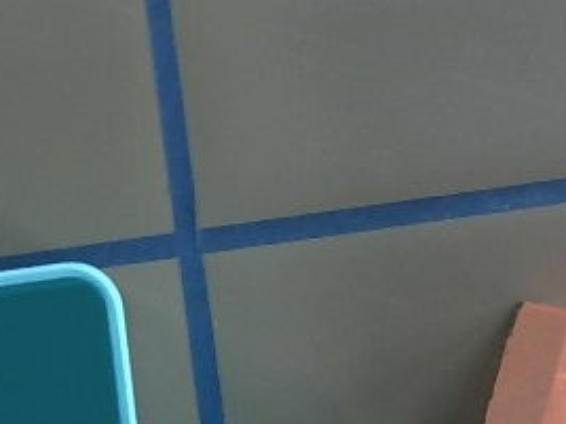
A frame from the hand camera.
From where the picture was taken, the point at x=539, y=260 is about 394 mm away.
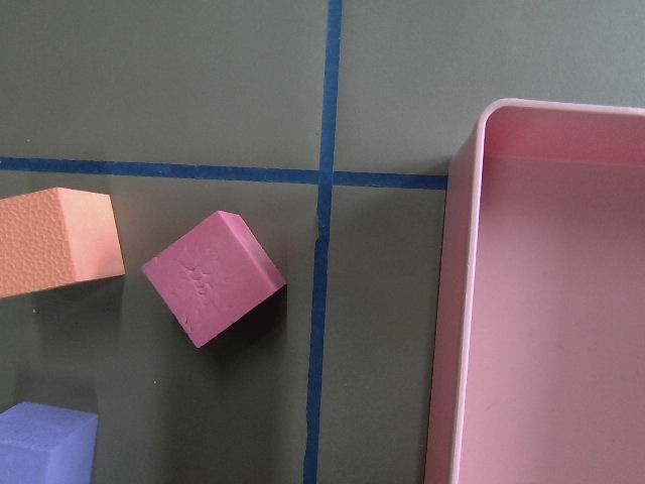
From where the picture was taken, the point at x=561, y=420 is about 331 mm away.
